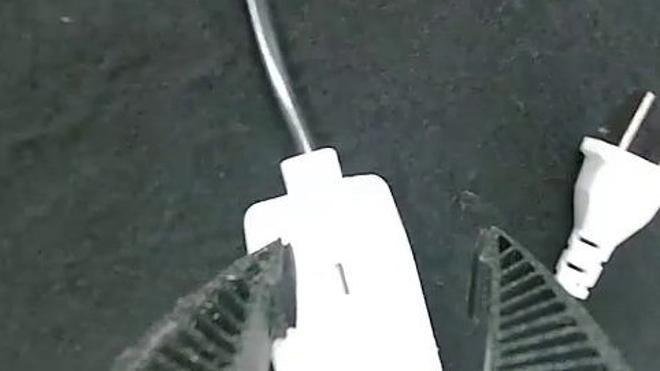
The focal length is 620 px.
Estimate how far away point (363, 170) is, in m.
0.142
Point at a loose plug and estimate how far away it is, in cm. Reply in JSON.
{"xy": [620, 192], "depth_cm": 15.1}
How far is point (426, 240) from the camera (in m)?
0.149
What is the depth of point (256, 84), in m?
0.133
